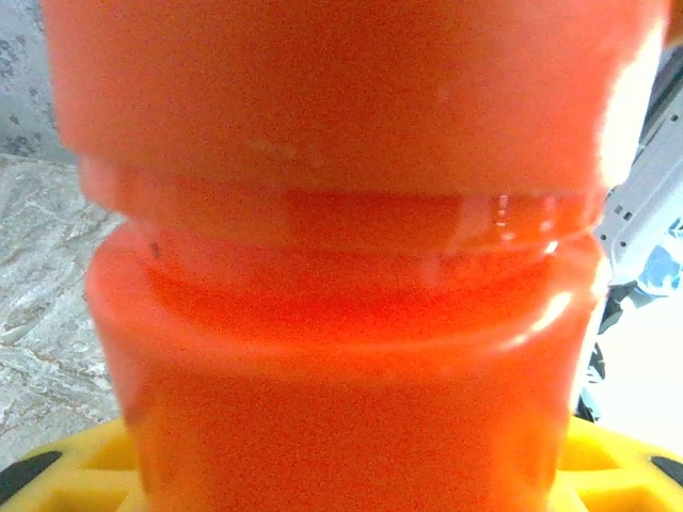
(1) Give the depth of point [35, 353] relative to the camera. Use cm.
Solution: Looks like 34.6 cm.
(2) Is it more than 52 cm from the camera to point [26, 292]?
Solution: No.
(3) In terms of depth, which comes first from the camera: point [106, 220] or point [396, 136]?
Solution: Point [396, 136] is in front.
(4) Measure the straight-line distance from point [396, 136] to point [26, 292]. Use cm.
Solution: Close to 46.2 cm.
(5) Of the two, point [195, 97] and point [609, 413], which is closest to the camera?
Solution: It looks like point [195, 97] is nearer.
